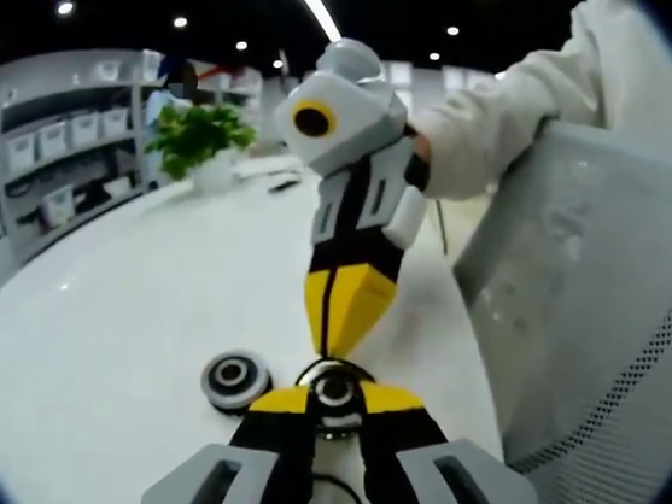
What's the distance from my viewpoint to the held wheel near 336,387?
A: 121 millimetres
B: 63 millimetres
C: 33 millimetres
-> A
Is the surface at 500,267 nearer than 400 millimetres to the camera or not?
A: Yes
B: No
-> A
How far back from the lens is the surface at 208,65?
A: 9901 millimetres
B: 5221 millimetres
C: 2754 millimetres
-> C
